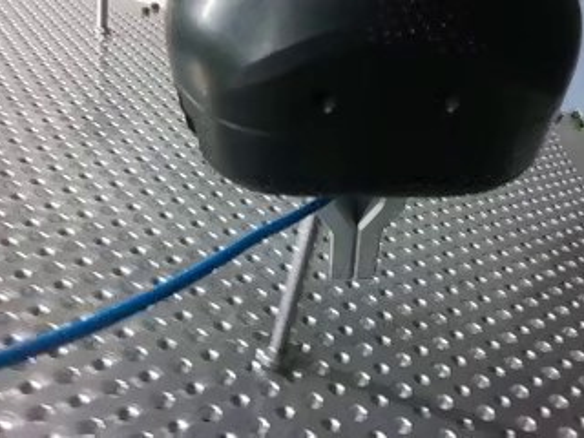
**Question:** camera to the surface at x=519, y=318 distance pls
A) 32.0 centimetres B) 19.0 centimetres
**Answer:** A)

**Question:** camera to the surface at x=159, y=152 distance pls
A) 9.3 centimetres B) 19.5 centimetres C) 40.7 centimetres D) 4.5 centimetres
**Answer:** C)

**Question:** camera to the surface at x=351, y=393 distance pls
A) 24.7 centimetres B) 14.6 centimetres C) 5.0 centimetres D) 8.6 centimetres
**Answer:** A)

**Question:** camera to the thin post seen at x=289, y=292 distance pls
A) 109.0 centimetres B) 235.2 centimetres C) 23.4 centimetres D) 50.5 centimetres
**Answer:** C)

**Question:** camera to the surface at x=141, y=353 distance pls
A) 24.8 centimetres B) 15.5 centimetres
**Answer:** A)

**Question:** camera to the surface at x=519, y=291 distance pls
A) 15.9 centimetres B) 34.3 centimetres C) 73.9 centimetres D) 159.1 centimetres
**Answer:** B)

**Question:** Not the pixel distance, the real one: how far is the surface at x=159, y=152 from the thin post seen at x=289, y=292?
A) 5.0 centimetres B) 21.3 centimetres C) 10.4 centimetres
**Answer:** B)

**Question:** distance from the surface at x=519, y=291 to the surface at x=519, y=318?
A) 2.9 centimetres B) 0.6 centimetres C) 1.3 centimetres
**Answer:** A)

